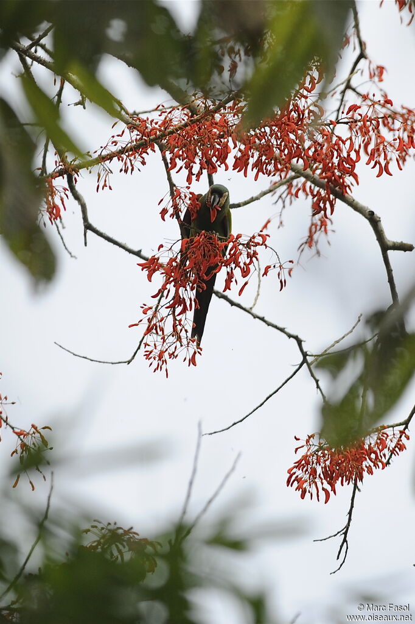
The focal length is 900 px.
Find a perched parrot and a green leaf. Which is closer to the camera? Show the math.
Perched parrot: at (207, 223), depth ~ 256.5 cm
Green leaf: at (48, 117), depth ~ 115.5 cm
Comparison: 115.5 < 256.5
Closer: green leaf
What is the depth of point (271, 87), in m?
1.166
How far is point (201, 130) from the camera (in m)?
2.070
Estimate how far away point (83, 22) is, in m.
1.159
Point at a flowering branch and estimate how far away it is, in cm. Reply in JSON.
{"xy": [369, 217], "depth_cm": 228.9}
